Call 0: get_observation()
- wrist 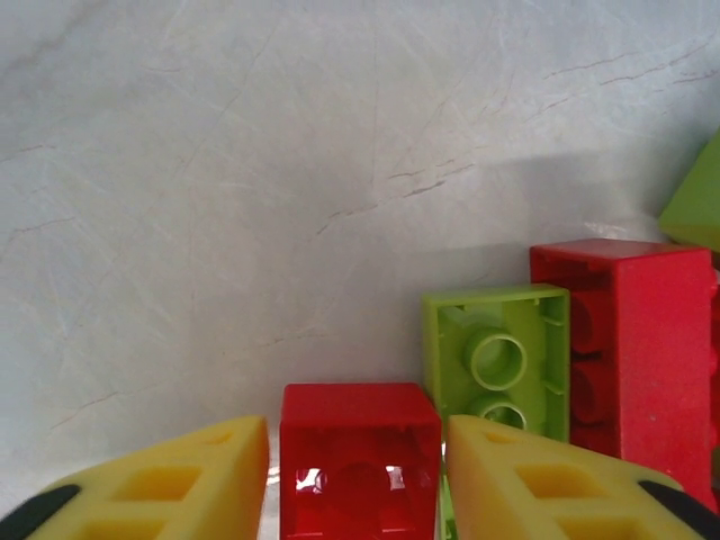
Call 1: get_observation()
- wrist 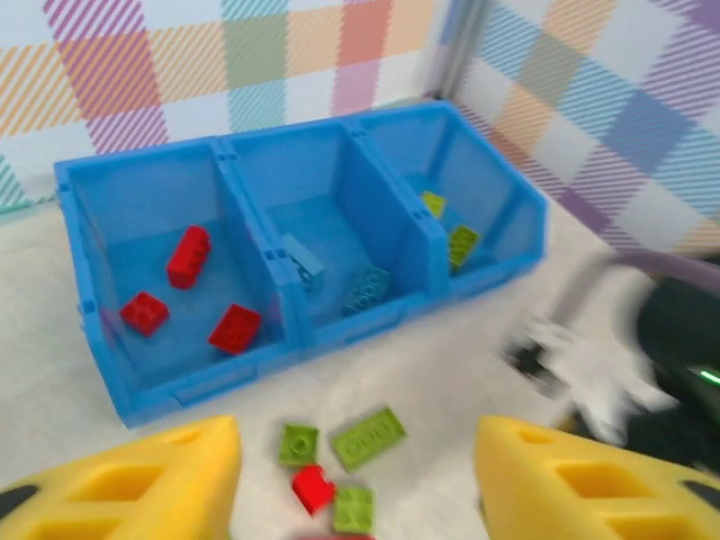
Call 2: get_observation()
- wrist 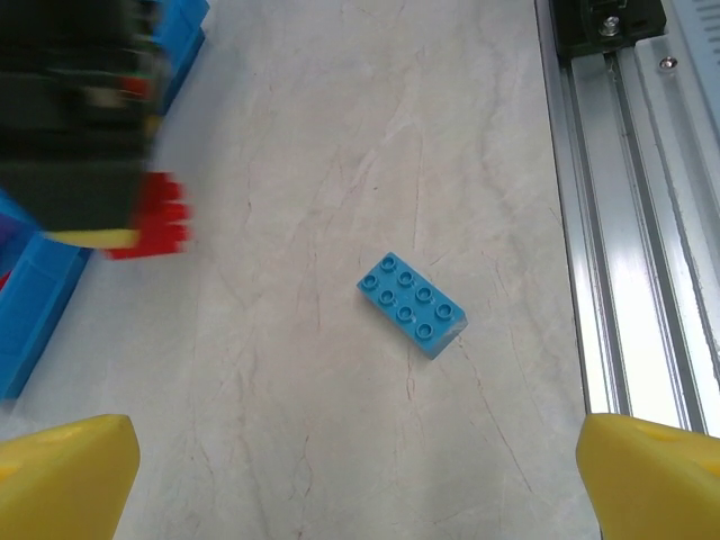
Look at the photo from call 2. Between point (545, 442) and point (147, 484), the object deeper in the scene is point (147, 484).
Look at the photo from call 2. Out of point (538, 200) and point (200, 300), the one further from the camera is point (200, 300).
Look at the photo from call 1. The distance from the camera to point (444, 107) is 23 inches.
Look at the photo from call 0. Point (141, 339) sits 4 inches from the camera.
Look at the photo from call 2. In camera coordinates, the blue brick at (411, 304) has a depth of 10 inches.
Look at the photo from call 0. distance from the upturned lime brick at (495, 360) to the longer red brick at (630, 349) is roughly 1 inch
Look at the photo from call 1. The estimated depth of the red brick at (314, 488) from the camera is 14 inches.
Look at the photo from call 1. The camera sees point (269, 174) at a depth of 20 inches.
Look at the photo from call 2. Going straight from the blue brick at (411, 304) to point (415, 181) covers 4 inches.
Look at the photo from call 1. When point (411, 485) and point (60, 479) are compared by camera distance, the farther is point (411, 485).
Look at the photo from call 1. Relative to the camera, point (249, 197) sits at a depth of 16 inches.
